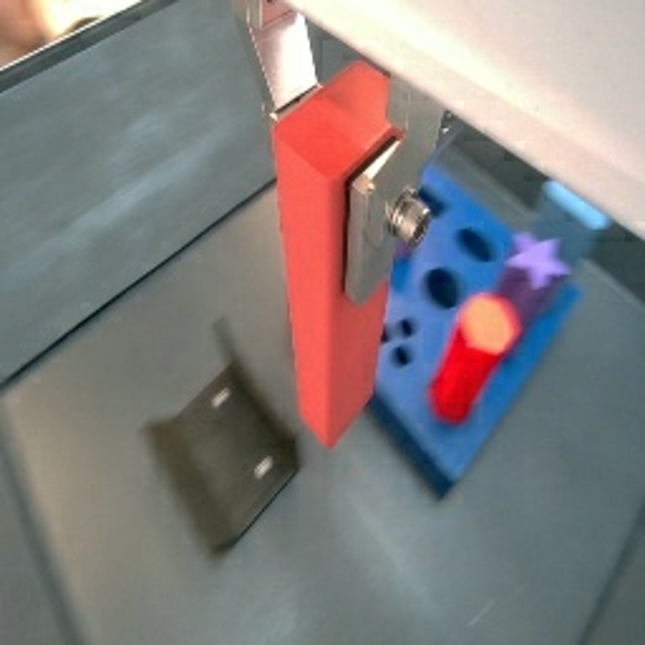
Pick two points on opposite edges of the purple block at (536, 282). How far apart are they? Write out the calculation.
Real size ≈ 4.7 cm
Edges: (505, 270), (556, 290)
Size in the image = sqrt((556 - 505)^2 + (290 - 270)^2) = 55 px
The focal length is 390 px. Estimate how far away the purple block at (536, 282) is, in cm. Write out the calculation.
Depth = focal length * real size / size in the image = 390 * 4.7 / 55 = 33.3 cm
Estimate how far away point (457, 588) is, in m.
0.356
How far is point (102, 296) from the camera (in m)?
0.476
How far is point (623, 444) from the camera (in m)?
0.407
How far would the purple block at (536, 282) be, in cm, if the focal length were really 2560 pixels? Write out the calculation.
Depth = focal length * real size / size in the image = 2560 * 4.7 / 55 = 218.8 cm
